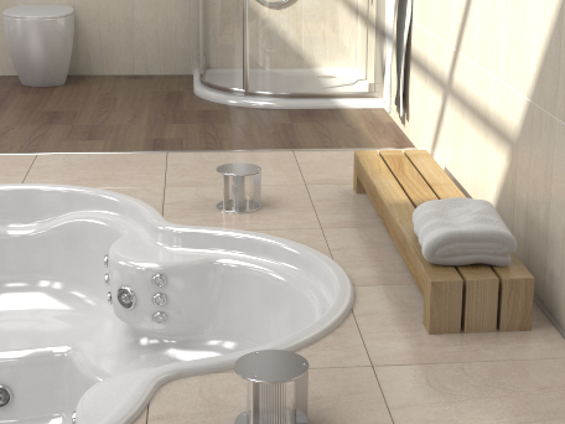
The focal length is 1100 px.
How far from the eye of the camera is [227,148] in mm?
4456

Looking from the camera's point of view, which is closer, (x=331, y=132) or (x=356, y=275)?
(x=356, y=275)

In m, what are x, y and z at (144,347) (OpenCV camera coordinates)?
(-0.43, 0.42, 3.48)

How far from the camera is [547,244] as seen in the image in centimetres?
283

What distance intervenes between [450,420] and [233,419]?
45 centimetres

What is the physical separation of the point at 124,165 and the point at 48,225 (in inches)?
18.2

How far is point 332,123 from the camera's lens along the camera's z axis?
193 inches

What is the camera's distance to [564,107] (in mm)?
2663

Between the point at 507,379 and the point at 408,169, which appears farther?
the point at 408,169

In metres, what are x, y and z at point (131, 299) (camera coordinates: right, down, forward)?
(-0.45, 0.26, 3.37)

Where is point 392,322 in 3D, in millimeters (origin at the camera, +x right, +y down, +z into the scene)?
(275, 277, 2762)

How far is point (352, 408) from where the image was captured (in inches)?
91.8

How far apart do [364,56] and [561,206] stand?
8.49 ft

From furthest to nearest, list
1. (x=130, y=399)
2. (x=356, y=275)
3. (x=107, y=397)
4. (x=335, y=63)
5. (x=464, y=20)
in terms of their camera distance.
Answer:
(x=335, y=63) > (x=464, y=20) > (x=356, y=275) > (x=107, y=397) > (x=130, y=399)

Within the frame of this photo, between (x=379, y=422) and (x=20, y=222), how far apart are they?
1987mm

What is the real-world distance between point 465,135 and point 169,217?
102 centimetres

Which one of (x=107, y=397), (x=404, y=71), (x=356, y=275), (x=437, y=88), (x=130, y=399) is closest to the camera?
(x=130, y=399)

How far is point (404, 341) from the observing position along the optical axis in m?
2.65

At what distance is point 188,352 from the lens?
343 cm

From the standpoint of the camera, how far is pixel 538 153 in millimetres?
2880

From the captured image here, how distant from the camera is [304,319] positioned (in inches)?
124

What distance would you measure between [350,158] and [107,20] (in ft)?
7.01

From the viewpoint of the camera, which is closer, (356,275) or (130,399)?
(130,399)
